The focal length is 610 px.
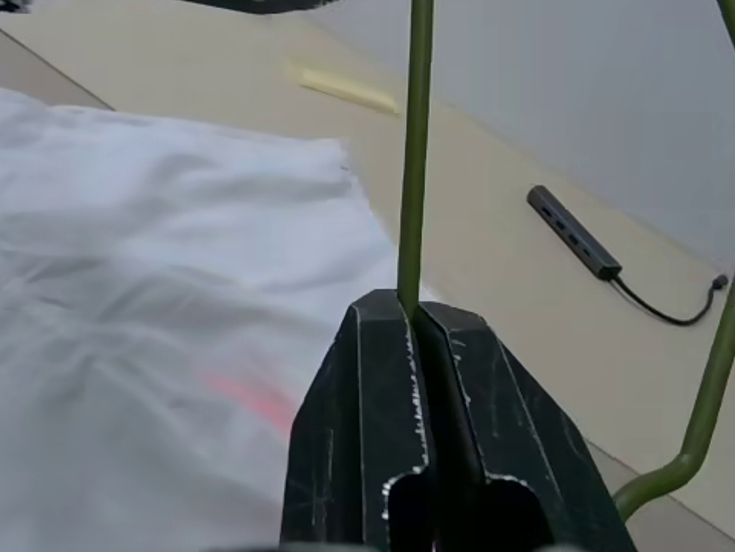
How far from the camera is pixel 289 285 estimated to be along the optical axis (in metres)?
0.325

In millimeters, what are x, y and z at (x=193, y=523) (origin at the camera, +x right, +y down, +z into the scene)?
(-62, 88, 213)

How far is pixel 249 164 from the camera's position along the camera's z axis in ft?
1.386

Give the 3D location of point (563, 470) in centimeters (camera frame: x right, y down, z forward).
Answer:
(2.0, 2.0, 6.2)

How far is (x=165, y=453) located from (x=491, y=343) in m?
0.189

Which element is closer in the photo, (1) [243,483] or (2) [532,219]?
(1) [243,483]

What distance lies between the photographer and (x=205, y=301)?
288 mm

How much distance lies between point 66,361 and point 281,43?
50.6 centimetres

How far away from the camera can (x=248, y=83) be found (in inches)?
21.68

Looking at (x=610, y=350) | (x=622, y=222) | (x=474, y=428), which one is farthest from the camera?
(x=622, y=222)

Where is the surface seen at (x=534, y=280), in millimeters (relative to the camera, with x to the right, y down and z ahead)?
(130, 3, 472)

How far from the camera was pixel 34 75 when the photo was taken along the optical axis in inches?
16.74

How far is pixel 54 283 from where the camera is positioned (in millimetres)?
262

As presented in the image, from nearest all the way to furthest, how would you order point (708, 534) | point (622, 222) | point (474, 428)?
point (474, 428) → point (708, 534) → point (622, 222)

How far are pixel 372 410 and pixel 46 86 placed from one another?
446 mm

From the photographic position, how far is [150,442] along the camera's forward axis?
0.760 feet

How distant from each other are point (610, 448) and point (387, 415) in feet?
1.083

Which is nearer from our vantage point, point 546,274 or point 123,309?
point 123,309

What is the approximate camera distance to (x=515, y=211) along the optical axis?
56.6cm

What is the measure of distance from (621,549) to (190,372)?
22.0 centimetres

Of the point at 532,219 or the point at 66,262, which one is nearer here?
the point at 66,262

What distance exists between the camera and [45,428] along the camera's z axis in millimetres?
223

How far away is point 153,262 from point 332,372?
0.245 m
